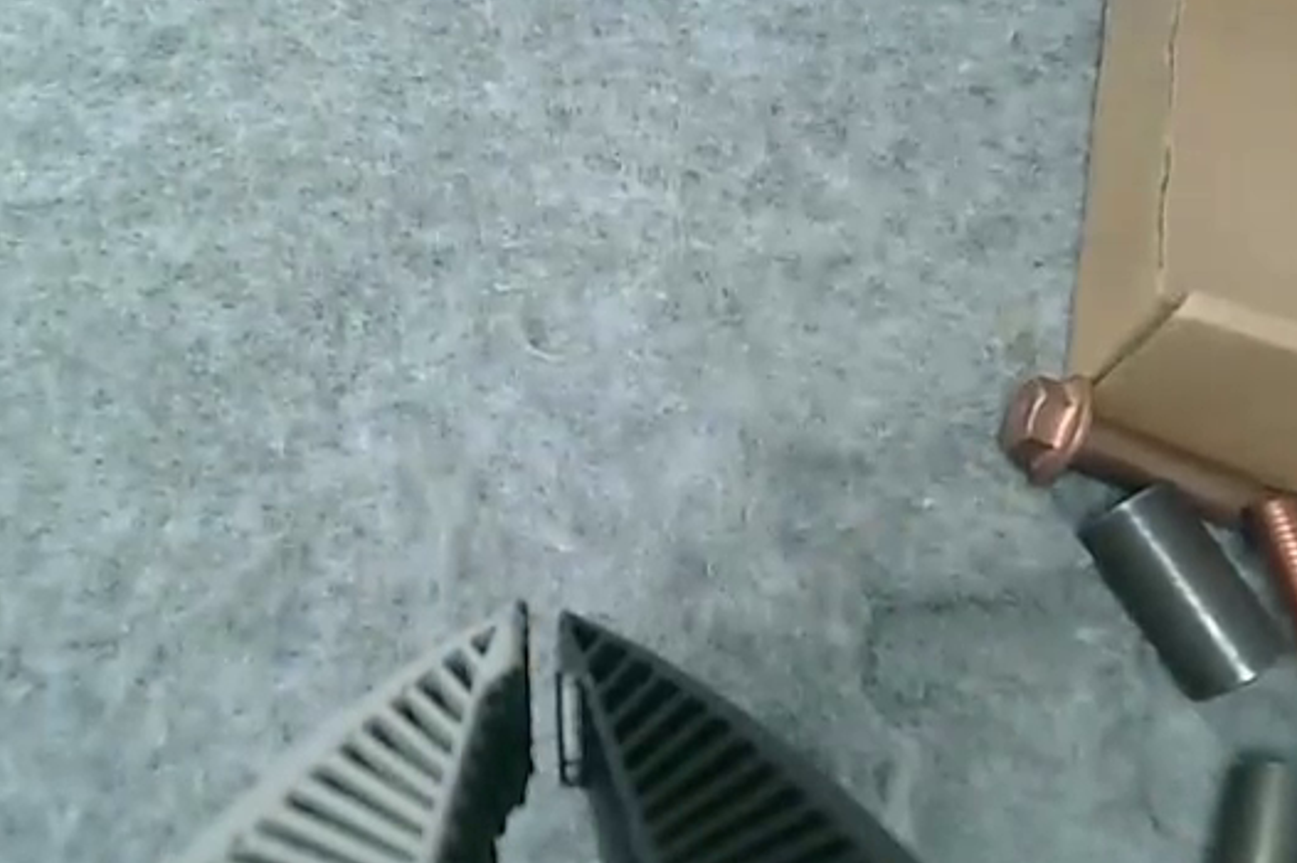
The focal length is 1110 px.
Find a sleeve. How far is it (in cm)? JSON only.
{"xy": [1177, 593], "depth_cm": 18.4}
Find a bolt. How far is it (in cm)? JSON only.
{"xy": [1152, 457], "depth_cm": 19.8}
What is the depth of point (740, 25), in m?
0.244
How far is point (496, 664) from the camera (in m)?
0.119
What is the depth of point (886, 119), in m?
0.235
